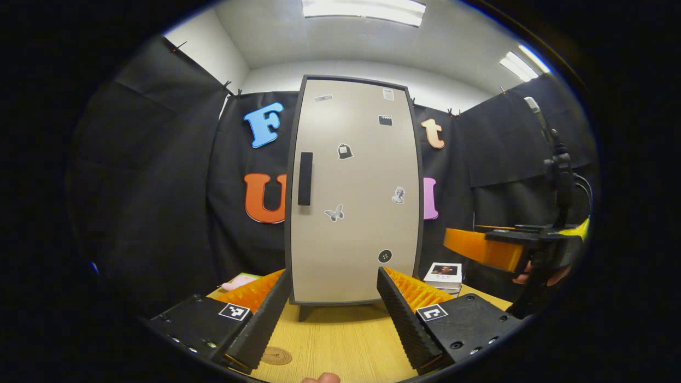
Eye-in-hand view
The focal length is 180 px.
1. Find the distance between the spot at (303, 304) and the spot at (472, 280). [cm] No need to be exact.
Estimated: 123 cm.
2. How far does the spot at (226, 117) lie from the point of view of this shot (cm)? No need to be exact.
That's 87 cm.
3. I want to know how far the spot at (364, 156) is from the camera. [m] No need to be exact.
That's 0.46 m.
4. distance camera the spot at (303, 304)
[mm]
Roughly 400 mm.
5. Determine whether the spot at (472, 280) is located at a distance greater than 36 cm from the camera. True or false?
true
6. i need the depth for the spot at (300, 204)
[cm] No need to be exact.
Depth: 43 cm.
